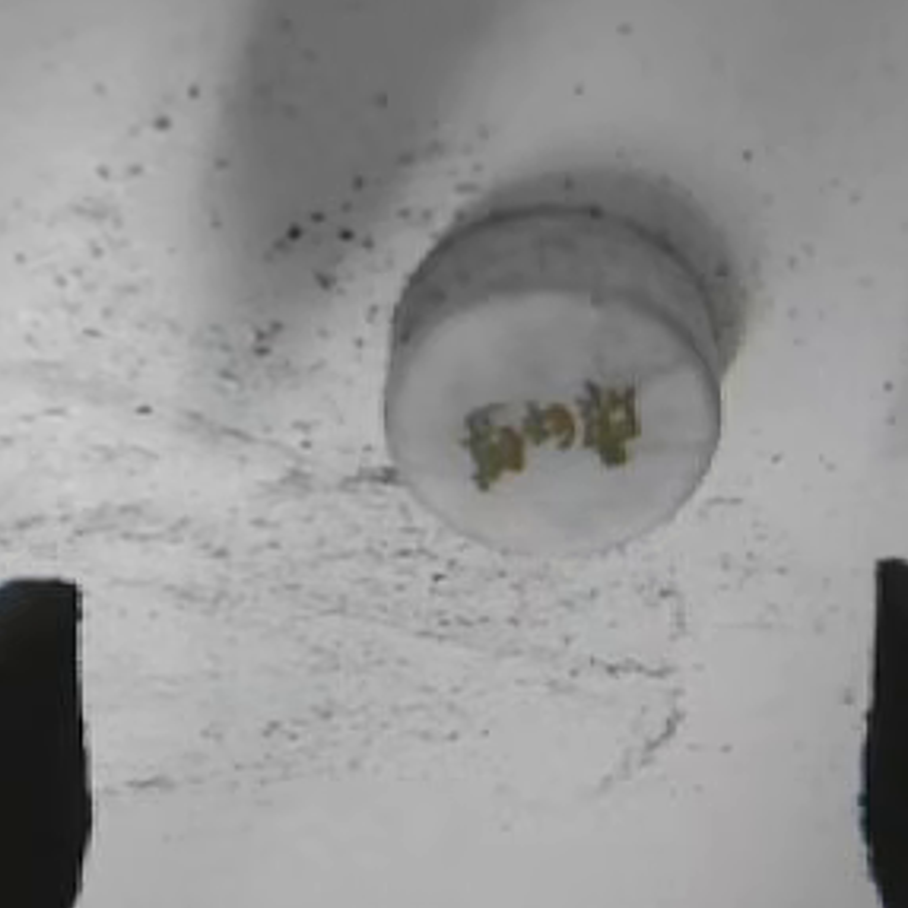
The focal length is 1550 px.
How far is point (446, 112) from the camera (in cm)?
12.7
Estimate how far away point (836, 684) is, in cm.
15.8
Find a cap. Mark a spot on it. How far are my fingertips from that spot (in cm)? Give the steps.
Where the fingertips would meet: pixel (482, 693), depth ≈ 12.1 cm
Cap: pixel (554, 376), depth ≈ 12.7 cm
Ahead = object depth − fingertip depth = 12.7 − 12.1 = 0.6 cm
Right of the fingertips ≈ 0.6 cm
Down from the fingertips ≈ -2.5 cm
Straight-line distance = √(ahead² + right² + down²) = √(0.6² + 0.6² + (-2.5)²) = 2.6 cm
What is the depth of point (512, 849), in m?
0.17
